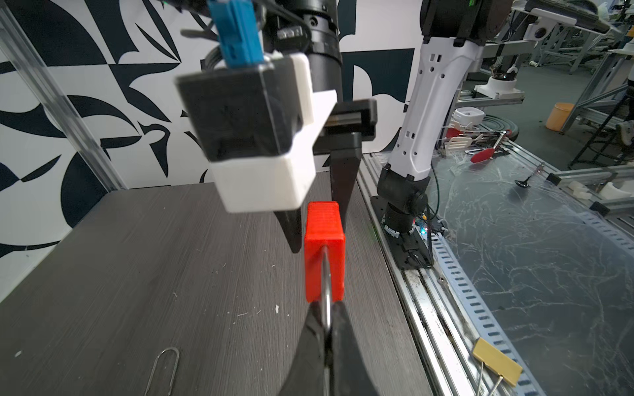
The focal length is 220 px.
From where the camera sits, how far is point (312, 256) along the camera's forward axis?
0.361 ft

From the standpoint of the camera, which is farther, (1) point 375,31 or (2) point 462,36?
(1) point 375,31

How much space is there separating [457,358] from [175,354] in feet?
1.356

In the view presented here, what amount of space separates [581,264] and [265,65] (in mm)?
635

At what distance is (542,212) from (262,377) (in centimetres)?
66.1

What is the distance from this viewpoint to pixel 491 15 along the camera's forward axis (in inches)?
10.44

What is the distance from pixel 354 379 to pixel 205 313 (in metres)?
0.408

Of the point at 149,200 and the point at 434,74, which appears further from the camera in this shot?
the point at 149,200

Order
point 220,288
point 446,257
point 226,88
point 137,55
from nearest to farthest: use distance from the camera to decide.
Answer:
point 226,88 < point 220,288 < point 446,257 < point 137,55

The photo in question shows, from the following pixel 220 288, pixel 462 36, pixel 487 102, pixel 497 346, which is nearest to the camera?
pixel 462 36

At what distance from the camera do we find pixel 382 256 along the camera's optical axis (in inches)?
17.76

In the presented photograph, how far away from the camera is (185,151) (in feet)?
2.184

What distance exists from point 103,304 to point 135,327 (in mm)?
90

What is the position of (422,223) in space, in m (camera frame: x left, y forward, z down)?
(-0.221, 0.503, 0.073)

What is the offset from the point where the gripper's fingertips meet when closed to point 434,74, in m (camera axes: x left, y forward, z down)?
(-0.155, 0.222, -0.204)

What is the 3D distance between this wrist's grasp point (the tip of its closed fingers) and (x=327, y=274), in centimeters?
1.7

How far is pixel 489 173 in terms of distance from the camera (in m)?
0.638

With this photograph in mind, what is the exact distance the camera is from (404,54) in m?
0.596

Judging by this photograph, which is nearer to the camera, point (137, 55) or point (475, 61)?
point (475, 61)

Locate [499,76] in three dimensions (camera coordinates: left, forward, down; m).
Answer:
(-0.824, 1.051, -0.499)

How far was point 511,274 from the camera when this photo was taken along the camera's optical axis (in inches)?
16.04

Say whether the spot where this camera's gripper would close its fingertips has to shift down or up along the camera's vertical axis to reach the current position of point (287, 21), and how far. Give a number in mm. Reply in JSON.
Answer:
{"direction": "up", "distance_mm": 156}

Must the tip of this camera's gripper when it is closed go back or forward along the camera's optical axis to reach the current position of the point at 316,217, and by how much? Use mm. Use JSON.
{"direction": "forward", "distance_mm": 32}

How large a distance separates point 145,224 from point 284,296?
0.405 meters

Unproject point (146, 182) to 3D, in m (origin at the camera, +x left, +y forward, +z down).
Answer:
(0.573, 0.706, -0.018)

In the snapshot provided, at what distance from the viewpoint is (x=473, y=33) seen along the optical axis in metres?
0.280

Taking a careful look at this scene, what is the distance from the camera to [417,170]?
0.376 metres
